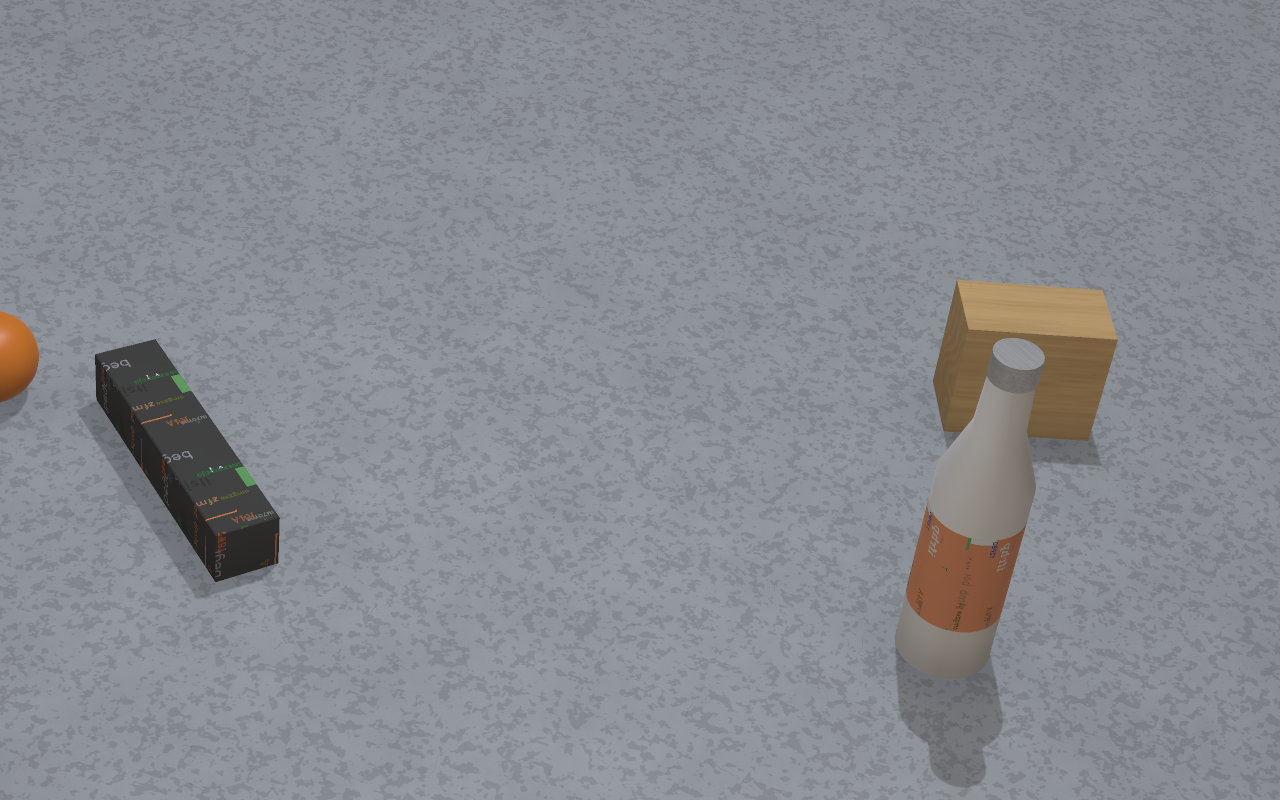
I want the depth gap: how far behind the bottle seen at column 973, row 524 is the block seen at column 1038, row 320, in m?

~0.23 m

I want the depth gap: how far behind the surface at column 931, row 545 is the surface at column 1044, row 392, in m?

~0.22 m

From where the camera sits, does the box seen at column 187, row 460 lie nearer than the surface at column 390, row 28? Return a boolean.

true

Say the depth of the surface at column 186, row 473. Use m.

~1.52 m

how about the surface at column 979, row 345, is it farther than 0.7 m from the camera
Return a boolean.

true

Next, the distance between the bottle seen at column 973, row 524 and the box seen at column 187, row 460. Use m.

~0.49 m

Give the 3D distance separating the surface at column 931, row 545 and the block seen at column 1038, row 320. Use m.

~0.27 m

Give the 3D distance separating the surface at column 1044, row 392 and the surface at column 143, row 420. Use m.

~0.61 m

